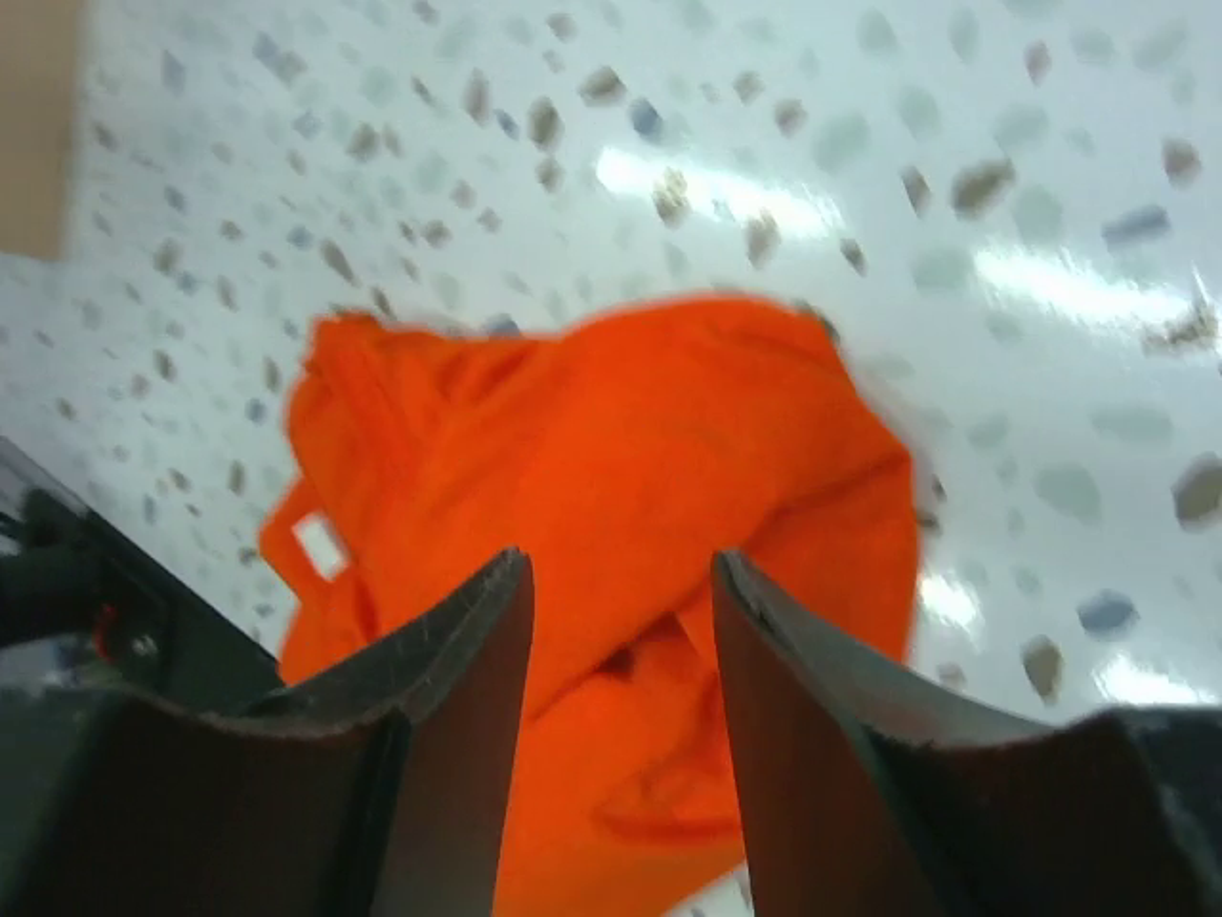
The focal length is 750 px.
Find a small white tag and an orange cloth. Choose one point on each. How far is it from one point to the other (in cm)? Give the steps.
Small white tag: pixel (316, 535), depth ≈ 34.7 cm
Orange cloth: pixel (634, 444), depth ≈ 26.1 cm
Difference in the image plane ≈ 15.2 cm
Depth difference = 34.7 − 26.1 = 8.6 cm
Straight-line distance = √(difference in the image plane² + depth difference²) = √(15.2² + 8.6²) = 17.5 cm
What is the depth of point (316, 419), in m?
0.349
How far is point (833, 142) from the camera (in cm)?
26.0
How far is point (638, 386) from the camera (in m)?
0.273
